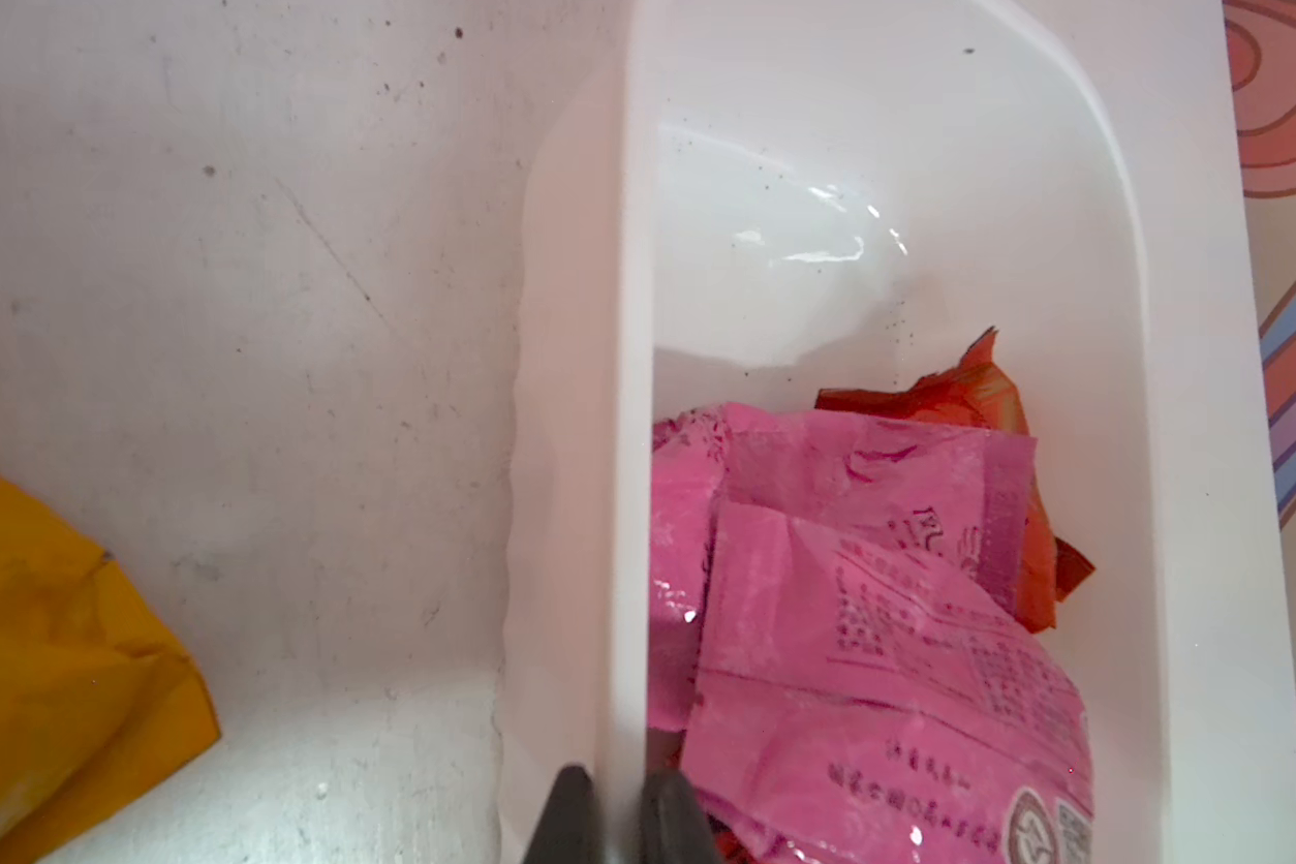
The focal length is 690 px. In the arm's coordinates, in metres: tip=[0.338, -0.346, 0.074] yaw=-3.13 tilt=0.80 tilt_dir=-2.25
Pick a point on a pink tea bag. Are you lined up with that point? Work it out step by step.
Pink tea bag: pixel (884, 751)
Where the gripper would land if it went straight down: (459, 706)
Gap right in the picture ≈ 0.054 m
Gap up in the picture ≈ -0.002 m
Picture right, in the arm's axes = (cos(yaw), sin(yaw)) = (cos(-3.13), sin(-3.13)) = (-1.000, -0.012)
Picture up, in the arm's axes = (-sin(yaw), cos(yaw)) = (0.012, -1.000)
Move = gap right × picture right + gap up × picture up = 0.054 × (-1.000, -0.012) + (-0.002) × (0.012, -1.000) = (-0.054, 0.001) m
New position = tip + move = (0.338, -0.346) + (-0.054, 0.001) = (0.284, -0.345) m
Distance to move = √((-0.054)² + 0.001²) = 0.054 m
Lined up (within 0.02 m)? 0.054 ≥ 0.02, so no
